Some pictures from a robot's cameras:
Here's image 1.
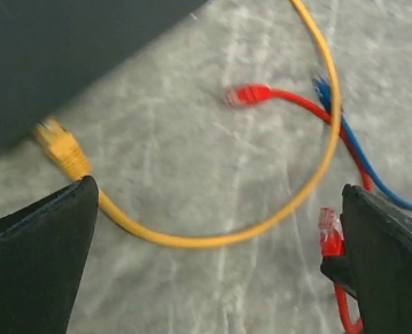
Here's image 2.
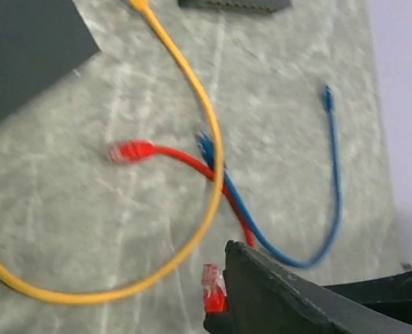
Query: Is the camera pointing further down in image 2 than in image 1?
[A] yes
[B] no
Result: [B]
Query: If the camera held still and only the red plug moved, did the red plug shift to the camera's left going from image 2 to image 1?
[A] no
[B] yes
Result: [A]
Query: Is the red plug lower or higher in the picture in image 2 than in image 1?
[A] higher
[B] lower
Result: [B]
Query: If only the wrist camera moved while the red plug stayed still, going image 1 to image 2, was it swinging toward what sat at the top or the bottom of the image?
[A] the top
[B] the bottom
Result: [A]
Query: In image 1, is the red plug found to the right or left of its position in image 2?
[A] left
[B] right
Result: [B]
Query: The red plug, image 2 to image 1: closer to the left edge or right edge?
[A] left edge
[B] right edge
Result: [B]
